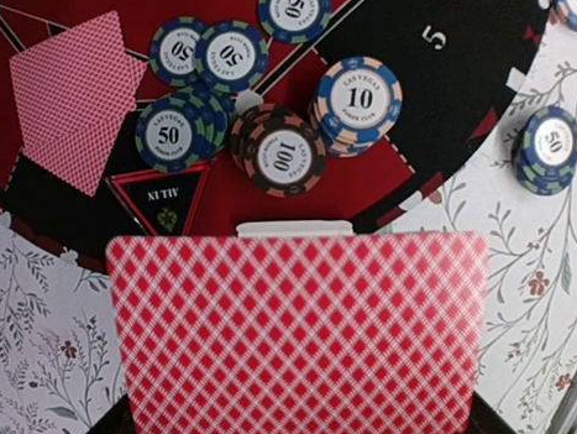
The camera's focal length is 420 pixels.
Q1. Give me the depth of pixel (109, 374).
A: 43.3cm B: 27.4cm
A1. B

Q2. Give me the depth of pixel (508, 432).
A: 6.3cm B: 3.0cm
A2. A

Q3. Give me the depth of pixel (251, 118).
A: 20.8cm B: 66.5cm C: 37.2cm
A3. A

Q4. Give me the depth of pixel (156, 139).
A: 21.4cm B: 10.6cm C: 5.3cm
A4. A

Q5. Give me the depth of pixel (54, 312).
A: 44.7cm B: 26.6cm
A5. B

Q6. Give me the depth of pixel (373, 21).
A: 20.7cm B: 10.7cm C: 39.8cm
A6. A

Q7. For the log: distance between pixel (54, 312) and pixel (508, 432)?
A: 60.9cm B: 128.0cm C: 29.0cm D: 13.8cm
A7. C

